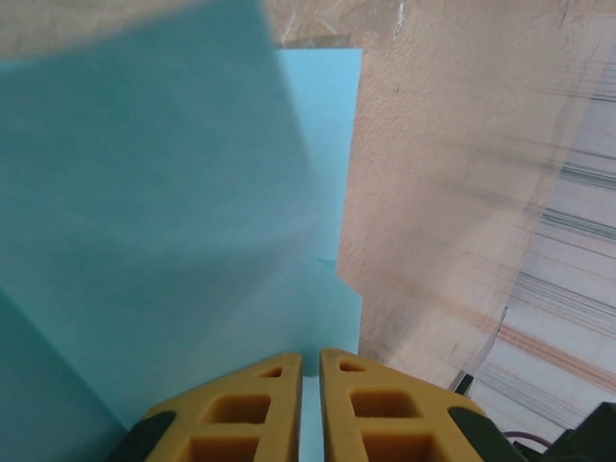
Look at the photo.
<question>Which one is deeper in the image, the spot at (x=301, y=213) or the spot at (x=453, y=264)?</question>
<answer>The spot at (x=453, y=264).</answer>
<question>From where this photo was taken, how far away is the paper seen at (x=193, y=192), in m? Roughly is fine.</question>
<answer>0.06 m.</answer>
